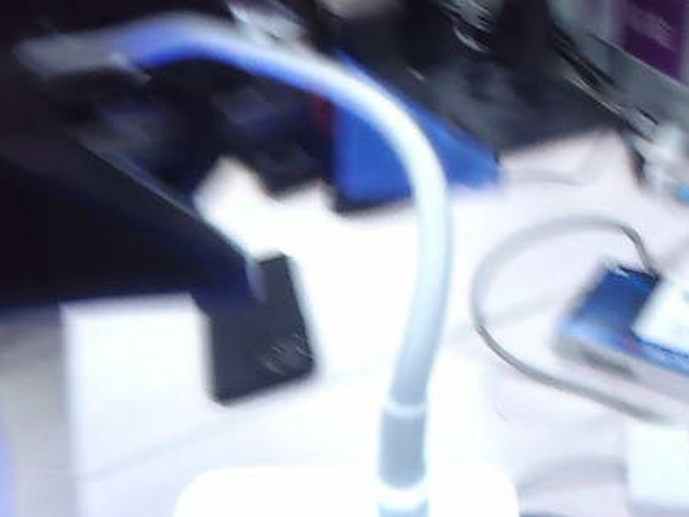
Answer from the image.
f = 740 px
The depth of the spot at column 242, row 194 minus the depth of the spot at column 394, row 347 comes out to 0.228 meters.
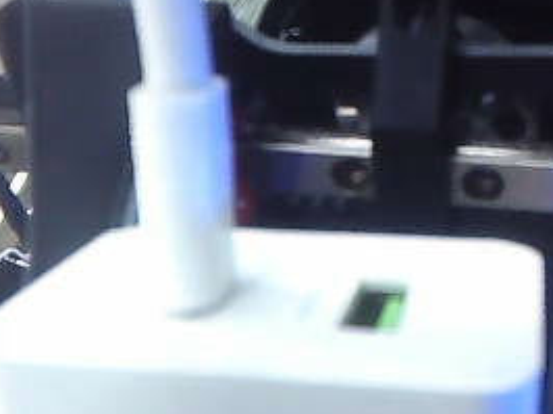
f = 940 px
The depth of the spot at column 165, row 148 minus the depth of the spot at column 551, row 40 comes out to -0.067 meters.
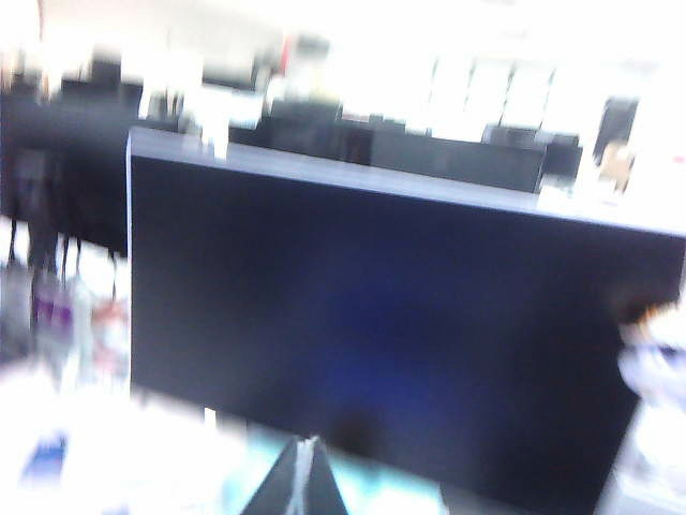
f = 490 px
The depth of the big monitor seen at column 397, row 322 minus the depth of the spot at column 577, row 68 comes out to -2.973 meters.
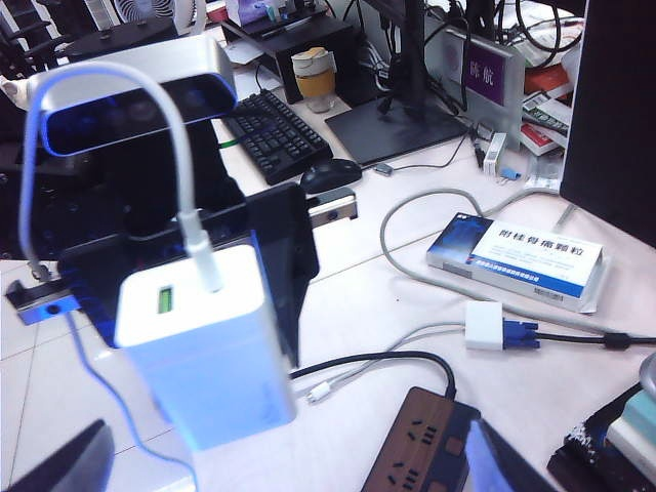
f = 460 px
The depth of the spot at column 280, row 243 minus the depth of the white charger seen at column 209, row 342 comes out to 0.073 meters.
